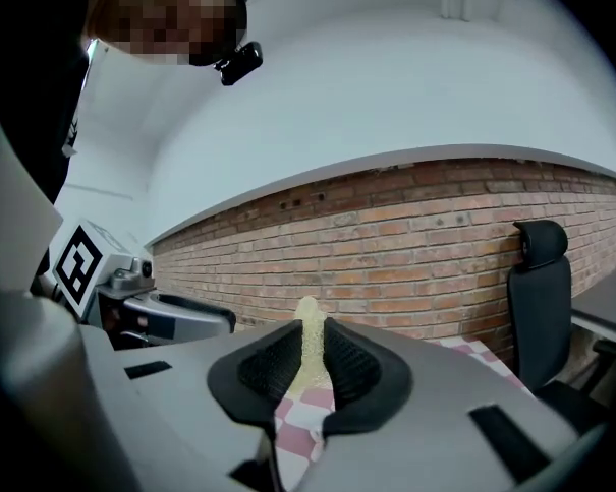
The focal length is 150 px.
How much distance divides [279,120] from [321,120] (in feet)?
0.728

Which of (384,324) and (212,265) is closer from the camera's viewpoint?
(384,324)

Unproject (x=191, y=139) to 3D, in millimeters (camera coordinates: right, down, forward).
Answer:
(-985, -892, 964)

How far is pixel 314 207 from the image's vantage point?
673mm

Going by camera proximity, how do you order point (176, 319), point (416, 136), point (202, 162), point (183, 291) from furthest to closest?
point (183, 291)
point (202, 162)
point (416, 136)
point (176, 319)

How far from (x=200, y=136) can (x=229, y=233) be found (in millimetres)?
846

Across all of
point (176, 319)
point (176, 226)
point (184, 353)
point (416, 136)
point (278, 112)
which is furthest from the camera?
point (176, 226)

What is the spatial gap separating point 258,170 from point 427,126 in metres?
0.686

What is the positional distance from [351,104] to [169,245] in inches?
77.42

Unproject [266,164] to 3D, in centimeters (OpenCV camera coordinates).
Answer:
(-18.3, -35.7, 61.2)

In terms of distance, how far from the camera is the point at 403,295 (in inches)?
19.92

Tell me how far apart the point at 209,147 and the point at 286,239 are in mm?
843

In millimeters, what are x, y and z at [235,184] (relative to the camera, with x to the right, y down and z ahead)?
(-355, -300, 684)

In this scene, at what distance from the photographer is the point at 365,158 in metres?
0.458

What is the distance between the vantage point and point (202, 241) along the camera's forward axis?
3.404 ft

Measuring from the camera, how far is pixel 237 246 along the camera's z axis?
863 millimetres

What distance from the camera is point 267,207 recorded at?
783 millimetres

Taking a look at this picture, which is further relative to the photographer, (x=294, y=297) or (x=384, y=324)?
(x=294, y=297)

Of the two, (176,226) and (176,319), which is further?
(176,226)

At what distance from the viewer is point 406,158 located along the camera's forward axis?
43.9 cm

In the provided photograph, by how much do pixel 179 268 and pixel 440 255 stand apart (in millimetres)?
1856

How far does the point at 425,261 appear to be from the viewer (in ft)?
1.580

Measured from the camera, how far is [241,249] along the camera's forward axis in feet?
2.774
